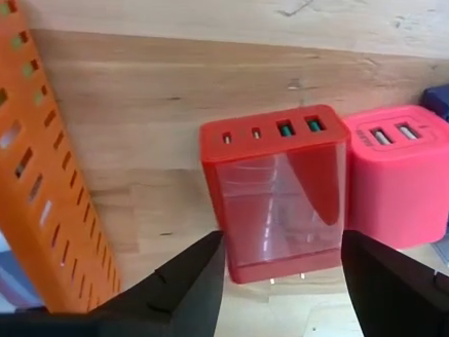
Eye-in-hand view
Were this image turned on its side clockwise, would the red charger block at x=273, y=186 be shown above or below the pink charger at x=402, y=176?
above

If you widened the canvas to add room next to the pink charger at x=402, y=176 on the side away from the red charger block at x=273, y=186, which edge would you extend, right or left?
right

